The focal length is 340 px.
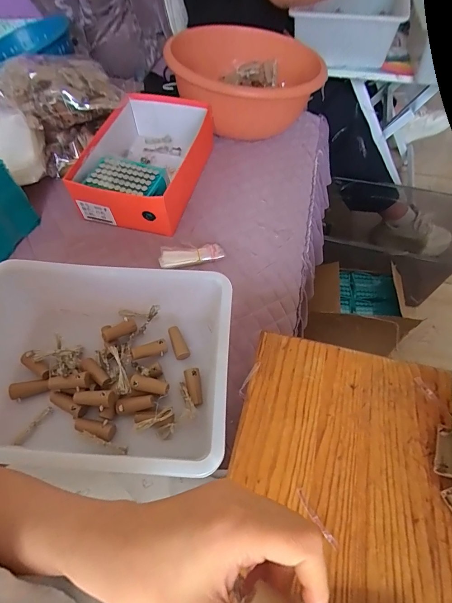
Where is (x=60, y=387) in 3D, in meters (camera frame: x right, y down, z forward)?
(-0.221, 0.114, 0.455)

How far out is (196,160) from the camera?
0.67 meters

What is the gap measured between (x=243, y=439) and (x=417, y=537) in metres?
0.18

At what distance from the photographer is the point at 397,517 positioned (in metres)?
0.32

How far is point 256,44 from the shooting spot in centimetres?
81.9

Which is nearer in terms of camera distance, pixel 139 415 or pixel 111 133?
pixel 139 415

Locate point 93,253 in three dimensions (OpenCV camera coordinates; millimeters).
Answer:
(-247, -90, 633)

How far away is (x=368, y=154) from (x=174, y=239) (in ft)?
2.31

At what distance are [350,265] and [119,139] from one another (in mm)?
685

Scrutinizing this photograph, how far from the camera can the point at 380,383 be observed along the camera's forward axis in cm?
39.8

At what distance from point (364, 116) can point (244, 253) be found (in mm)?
661

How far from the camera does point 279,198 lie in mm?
703

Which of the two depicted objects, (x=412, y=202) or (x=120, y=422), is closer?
(x=120, y=422)

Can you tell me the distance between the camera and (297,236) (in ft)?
2.18

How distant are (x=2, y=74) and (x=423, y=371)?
2.903ft

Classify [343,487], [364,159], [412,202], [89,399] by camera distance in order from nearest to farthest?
[343,487]
[89,399]
[364,159]
[412,202]

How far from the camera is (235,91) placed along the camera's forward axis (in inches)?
26.07

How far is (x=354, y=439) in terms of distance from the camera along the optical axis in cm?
36.4

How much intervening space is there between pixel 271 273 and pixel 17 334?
1.347 ft

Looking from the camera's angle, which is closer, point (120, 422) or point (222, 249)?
point (120, 422)

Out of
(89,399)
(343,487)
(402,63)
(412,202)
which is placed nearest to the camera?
(343,487)

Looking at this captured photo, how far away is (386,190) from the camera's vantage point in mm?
1040

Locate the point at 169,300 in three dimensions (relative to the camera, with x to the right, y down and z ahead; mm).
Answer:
(-85, -1, 507)
